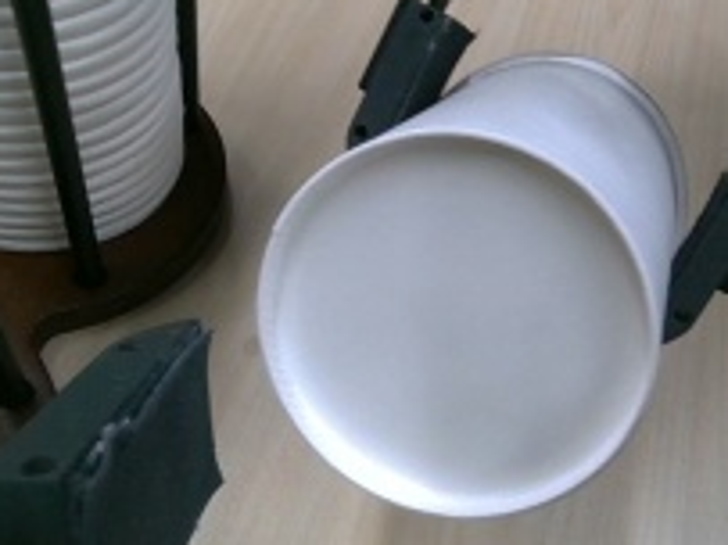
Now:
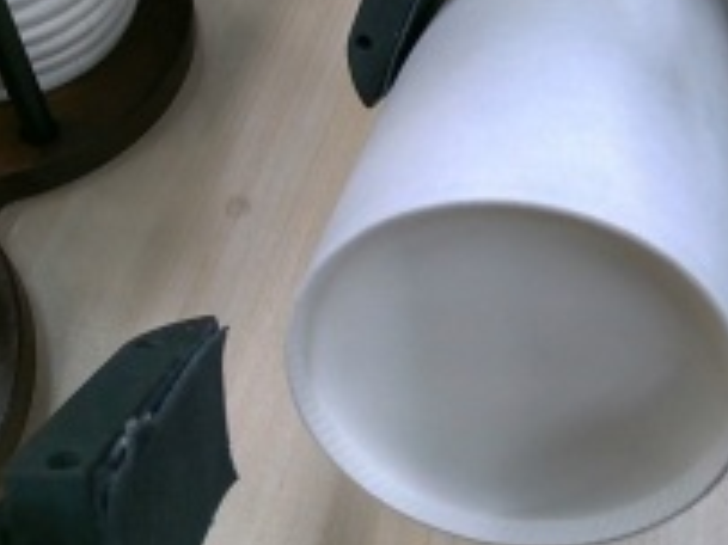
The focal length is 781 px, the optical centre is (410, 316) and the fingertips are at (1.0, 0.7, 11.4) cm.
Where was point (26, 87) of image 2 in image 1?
[85, 237]
